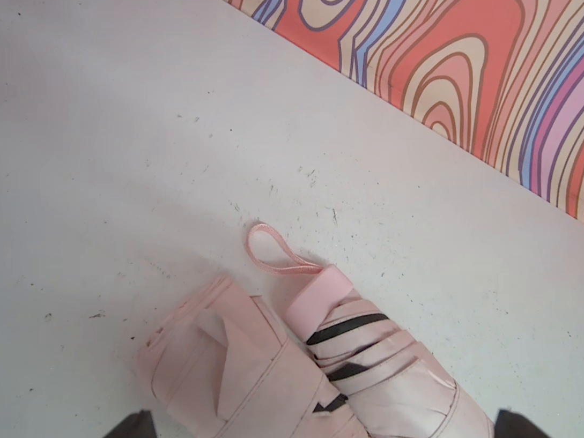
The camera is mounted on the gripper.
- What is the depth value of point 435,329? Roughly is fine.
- About 29 centimeters.
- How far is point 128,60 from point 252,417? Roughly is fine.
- About 29 centimeters.
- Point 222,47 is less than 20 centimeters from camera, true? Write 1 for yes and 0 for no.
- 0
